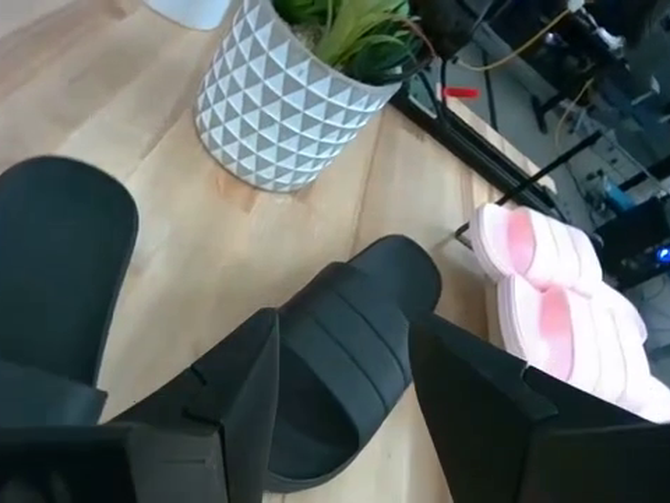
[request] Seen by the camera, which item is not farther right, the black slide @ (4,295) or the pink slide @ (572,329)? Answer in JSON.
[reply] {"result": "the black slide"}
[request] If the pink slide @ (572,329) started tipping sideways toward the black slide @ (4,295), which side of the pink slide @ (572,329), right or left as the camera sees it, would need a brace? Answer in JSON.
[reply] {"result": "left"}
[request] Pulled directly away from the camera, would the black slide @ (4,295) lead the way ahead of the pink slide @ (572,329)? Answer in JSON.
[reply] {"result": "no"}
